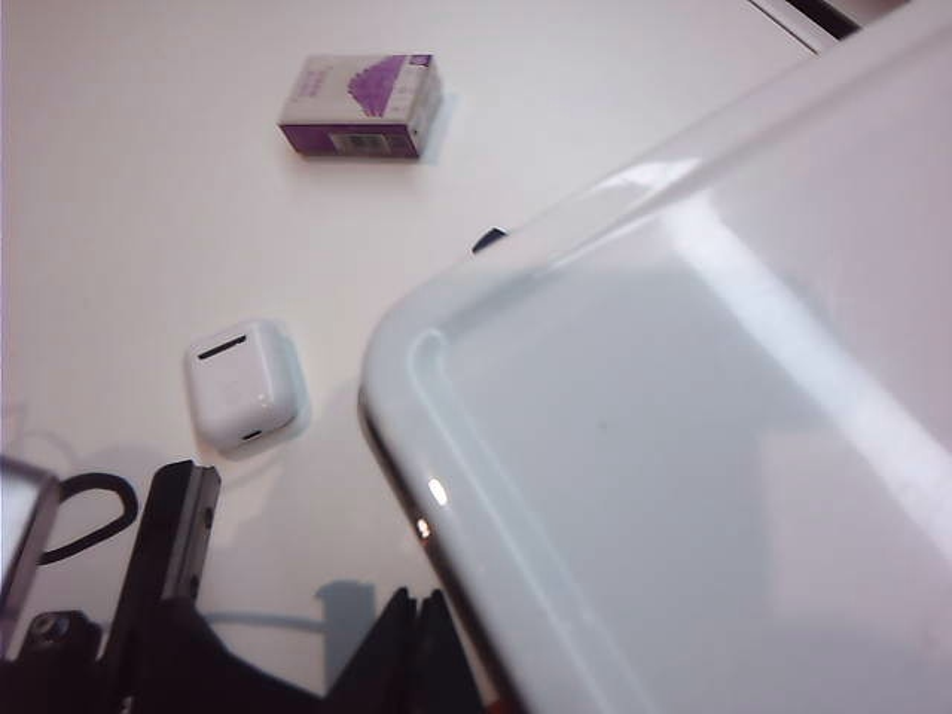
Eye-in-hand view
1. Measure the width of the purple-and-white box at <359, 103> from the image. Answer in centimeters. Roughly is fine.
6 cm
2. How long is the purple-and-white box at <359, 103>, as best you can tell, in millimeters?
82 mm
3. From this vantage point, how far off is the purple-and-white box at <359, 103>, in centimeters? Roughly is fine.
35 cm
